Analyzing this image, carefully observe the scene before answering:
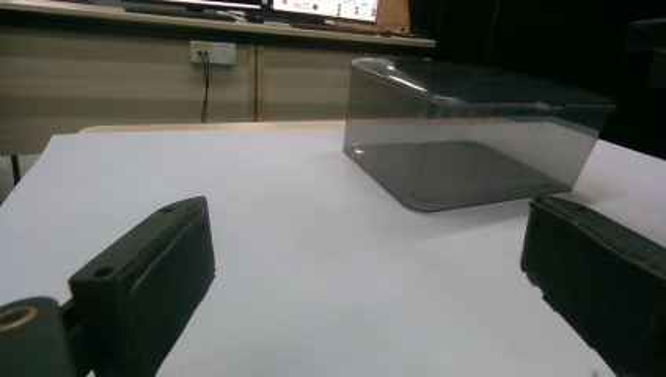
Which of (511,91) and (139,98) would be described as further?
(139,98)

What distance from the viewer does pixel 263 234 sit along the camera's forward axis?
249 mm

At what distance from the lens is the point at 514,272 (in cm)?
23.9

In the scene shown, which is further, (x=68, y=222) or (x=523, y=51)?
(x=523, y=51)

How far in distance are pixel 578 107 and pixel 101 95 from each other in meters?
1.449

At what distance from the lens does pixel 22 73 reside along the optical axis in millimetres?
1120

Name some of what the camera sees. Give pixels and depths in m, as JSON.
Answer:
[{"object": "power socket", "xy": [211, 52], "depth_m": 1.318}, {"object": "box", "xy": [470, 134], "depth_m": 0.273}]

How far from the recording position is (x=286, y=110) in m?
1.623

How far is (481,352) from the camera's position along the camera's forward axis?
17.8 cm

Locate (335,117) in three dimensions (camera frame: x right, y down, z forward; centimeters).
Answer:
(0.8, -36.8, 175.0)

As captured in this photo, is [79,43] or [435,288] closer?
[435,288]

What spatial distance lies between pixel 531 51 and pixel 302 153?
1.386 metres

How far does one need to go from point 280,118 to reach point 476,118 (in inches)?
56.73

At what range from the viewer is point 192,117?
4.652 ft

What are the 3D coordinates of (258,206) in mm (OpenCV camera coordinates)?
(-63, 15, 283)

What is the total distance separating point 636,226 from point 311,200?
0.308m

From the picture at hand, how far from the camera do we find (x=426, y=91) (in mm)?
265

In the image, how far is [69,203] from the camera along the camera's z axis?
26.0cm
